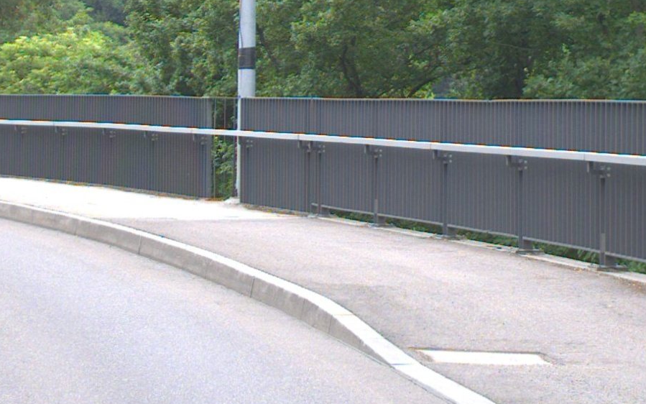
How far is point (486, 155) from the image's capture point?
2262 centimetres

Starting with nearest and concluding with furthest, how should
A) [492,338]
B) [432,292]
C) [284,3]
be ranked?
[492,338] → [432,292] → [284,3]

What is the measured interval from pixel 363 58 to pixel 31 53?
40.0ft

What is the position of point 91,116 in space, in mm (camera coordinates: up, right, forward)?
(1265, -3453, 36723)

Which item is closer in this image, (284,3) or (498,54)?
(498,54)

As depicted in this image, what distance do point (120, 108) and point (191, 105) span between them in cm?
301

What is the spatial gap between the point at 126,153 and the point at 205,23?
495 centimetres

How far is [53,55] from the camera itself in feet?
150

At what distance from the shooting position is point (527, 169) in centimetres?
2133

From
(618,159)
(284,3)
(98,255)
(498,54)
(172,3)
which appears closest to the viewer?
(618,159)

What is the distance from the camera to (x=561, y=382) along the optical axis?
1338cm

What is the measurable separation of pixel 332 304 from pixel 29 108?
75.4 ft

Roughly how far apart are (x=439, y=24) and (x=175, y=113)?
5804mm

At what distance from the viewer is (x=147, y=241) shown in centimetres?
2432

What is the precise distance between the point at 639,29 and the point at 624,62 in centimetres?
70

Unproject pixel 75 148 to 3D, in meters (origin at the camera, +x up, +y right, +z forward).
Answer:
(0.81, -3.74, 37.26)

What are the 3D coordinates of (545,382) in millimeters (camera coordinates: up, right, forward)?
(-971, 1200, 13347)

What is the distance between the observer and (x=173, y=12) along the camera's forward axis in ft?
130

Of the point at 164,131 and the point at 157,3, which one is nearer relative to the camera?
the point at 164,131

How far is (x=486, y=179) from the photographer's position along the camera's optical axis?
2266cm

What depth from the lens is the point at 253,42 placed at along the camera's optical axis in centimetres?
3689

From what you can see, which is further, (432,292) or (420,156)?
(420,156)

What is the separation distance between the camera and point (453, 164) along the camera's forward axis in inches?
927
